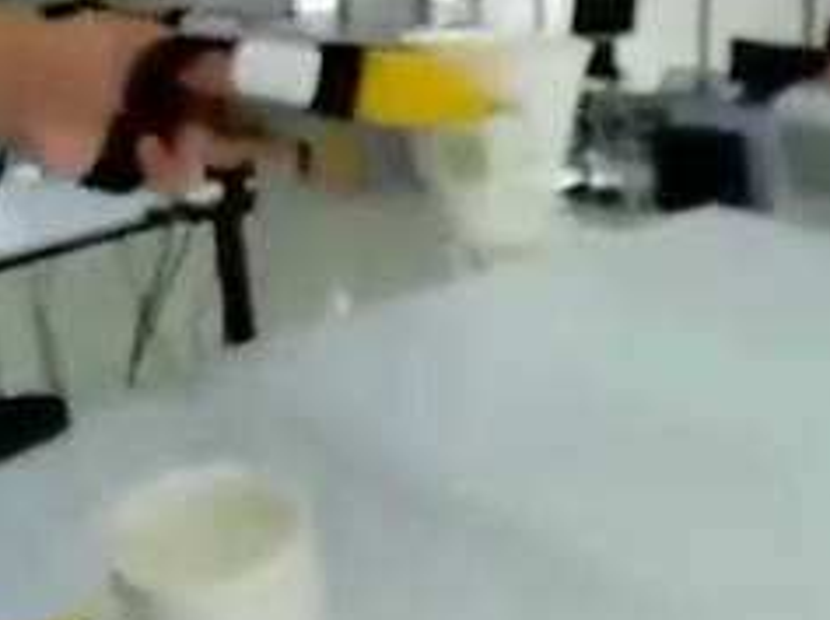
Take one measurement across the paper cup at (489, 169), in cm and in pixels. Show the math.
Real size ≈ 8.8 cm
Edge pixels: (483, 257), (499, 33)
Size in pixels = √((499 − 483)² + (257 − 33)²) = 225 px
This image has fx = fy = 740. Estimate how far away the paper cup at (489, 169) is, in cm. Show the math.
Depth = focal length × real size ÷ size in pixels = 740 × 8.8 ÷ 225 = 28.9 cm
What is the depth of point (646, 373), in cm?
60.5
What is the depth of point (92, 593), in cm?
32.6
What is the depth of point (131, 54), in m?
0.262
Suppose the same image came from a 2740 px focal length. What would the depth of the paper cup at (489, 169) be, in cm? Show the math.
Depth = focal length × real size ÷ size in pixels = 2740 × 8.8 ÷ 225 = 107.2 cm
